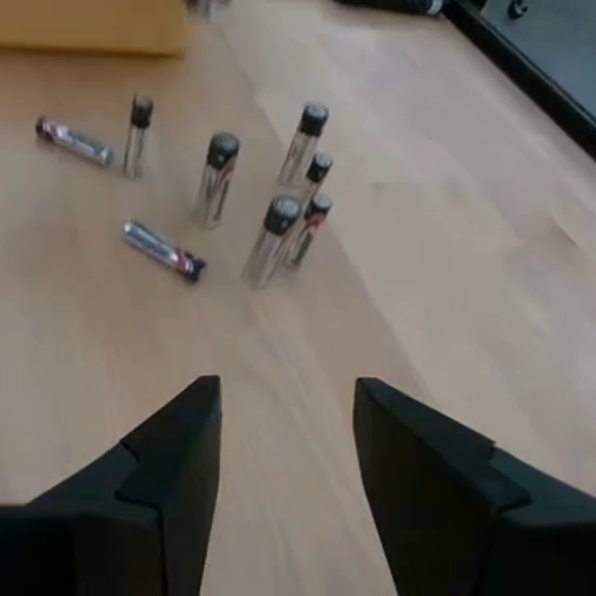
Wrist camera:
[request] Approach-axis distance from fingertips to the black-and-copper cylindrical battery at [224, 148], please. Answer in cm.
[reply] Approx. 16 cm.
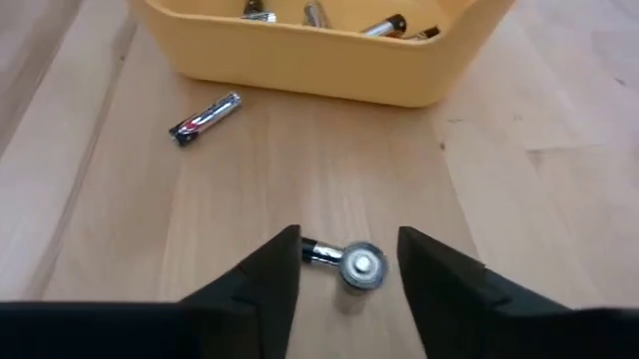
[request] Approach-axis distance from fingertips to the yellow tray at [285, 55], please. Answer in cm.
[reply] Approx. 8 cm.
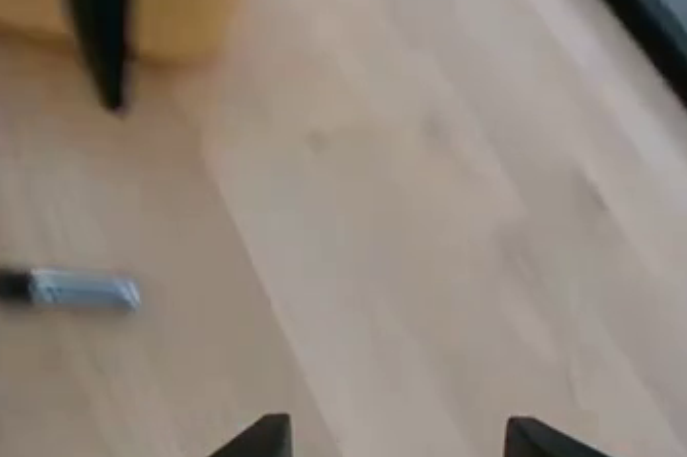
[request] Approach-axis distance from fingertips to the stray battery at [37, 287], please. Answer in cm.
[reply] Approx. 10 cm.
